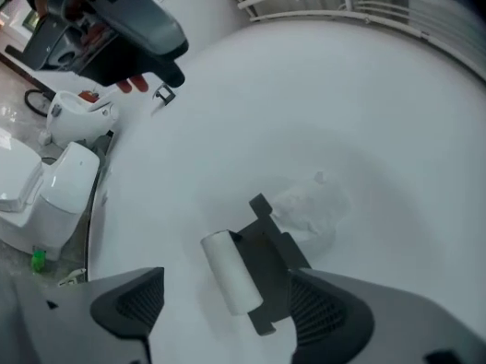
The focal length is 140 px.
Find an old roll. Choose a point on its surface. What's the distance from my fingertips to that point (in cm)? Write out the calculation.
Where the fingertips would meet: at (215, 265), depth: about 10.7 cm
Old roll: at (231, 270), depth: about 14.6 cm
Ahead = object depth - fingertip depth = 14.6 - 10.7 = 3.9 cm
Right of the fingertips: about 1.6 cm
Down from the fingertips: about 2.6 cm
Straight-line distance = sqrt(ahead^2 + right^2 + down^2) = sqrt(3.9^2 + 1.6^2 + 2.6^2) = 5.0 cm
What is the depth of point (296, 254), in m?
0.120
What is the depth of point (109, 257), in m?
0.471
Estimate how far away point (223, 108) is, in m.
0.418
